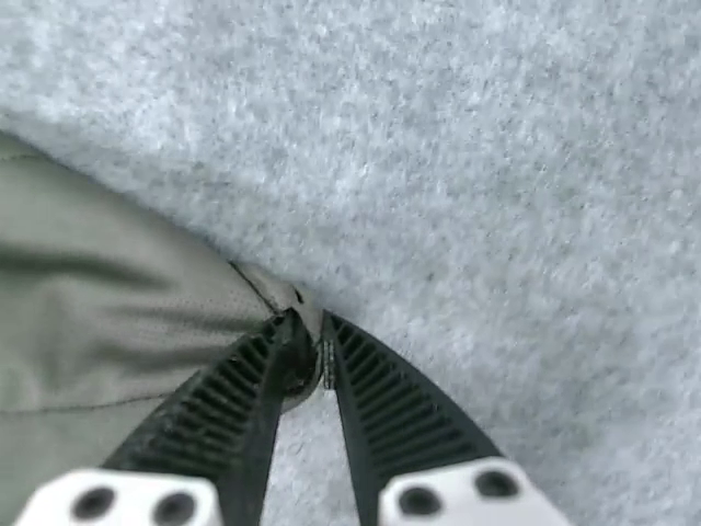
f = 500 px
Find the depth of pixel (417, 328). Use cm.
15.4
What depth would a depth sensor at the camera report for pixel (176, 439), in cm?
8.7
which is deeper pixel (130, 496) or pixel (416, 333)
pixel (416, 333)
